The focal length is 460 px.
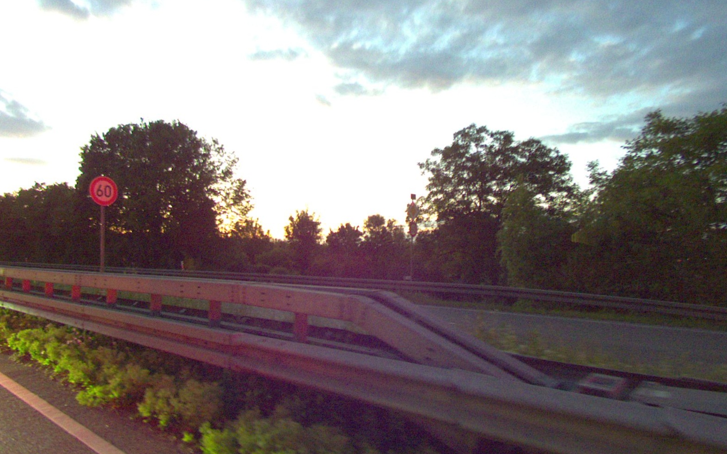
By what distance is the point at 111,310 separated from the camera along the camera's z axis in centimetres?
622

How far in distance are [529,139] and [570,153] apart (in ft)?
10.5

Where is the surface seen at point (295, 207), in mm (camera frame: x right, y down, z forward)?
(-6159, -1674, 41315)

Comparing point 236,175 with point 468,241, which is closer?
point 468,241

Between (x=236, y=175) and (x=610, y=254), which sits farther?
(x=236, y=175)

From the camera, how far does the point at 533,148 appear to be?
33599 mm

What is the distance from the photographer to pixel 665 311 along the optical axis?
1255cm

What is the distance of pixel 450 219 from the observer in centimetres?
3257

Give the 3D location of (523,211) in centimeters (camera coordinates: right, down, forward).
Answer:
(661, -59, 1957)

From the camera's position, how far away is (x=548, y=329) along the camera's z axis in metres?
10.8

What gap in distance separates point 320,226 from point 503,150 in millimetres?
16428

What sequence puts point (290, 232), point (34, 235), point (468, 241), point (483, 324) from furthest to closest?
1. point (34, 235)
2. point (290, 232)
3. point (468, 241)
4. point (483, 324)

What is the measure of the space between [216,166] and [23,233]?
34.9m

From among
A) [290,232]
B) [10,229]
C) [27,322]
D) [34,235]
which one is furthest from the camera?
[10,229]

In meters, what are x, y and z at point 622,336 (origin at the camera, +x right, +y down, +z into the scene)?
(5.39, 2.24, 9.97)

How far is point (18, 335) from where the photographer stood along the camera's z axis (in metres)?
6.06

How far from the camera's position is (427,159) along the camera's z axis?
35.3 m

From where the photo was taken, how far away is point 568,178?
34937mm

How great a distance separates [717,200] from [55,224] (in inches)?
1961

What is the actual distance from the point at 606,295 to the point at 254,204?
2743 cm

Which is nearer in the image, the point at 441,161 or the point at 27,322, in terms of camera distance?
the point at 27,322

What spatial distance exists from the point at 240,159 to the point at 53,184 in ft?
93.0

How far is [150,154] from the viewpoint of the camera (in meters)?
31.6
